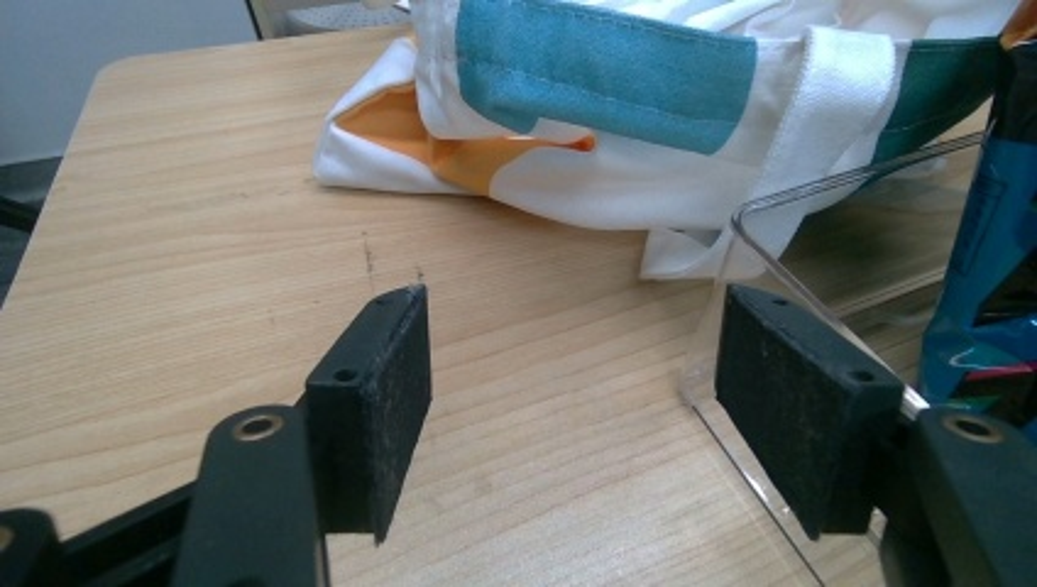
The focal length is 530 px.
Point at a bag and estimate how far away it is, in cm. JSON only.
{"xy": [624, 116], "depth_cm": 16.1}
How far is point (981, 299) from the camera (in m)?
0.15
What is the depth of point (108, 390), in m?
0.20
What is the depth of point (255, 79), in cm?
37.1
